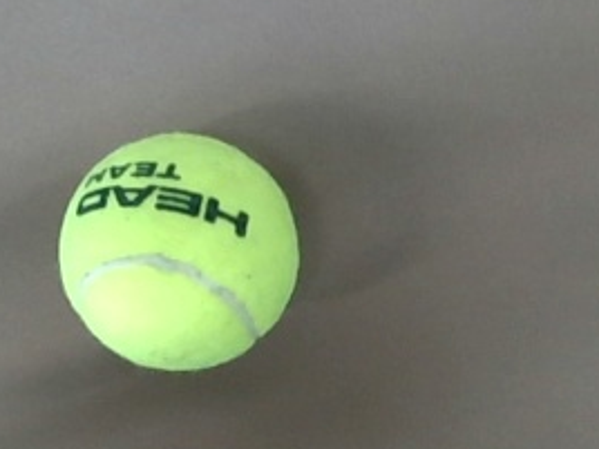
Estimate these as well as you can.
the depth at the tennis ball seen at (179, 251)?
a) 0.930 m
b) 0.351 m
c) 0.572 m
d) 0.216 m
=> d) 0.216 m
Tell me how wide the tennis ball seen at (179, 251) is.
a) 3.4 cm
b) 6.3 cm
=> b) 6.3 cm
